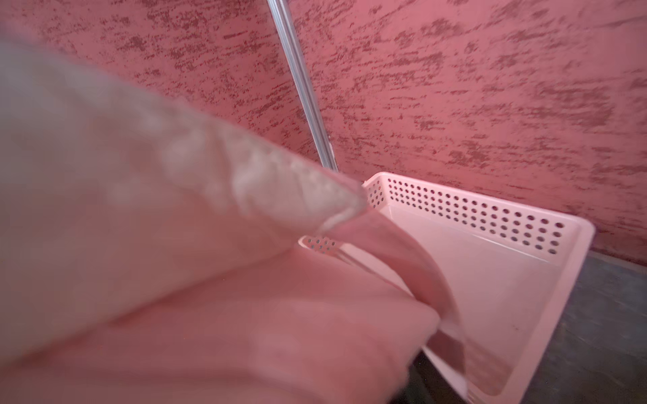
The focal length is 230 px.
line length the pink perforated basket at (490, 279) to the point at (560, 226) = 11.0 cm
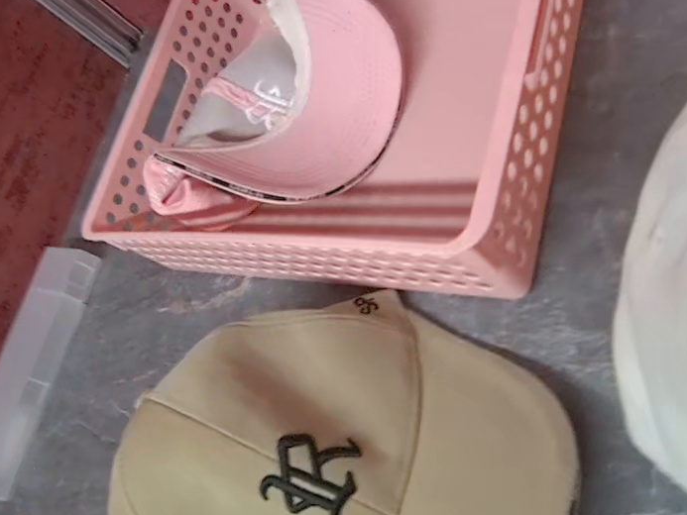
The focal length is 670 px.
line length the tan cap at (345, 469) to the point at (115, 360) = 30.9 cm
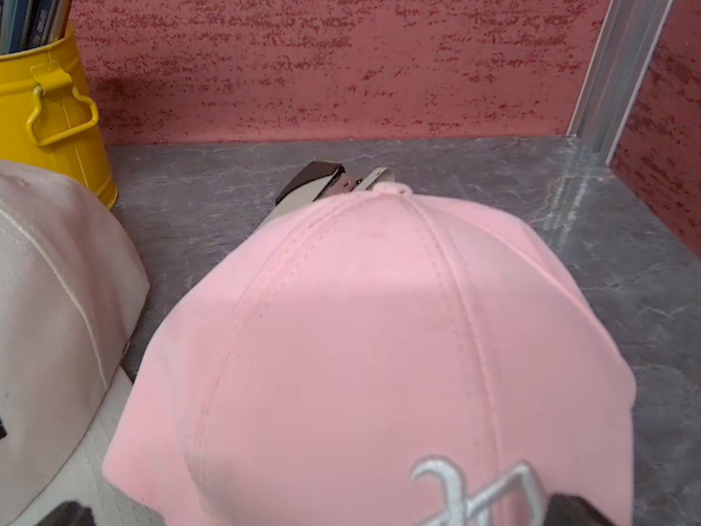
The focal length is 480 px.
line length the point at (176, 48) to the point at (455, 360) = 38.9 cm
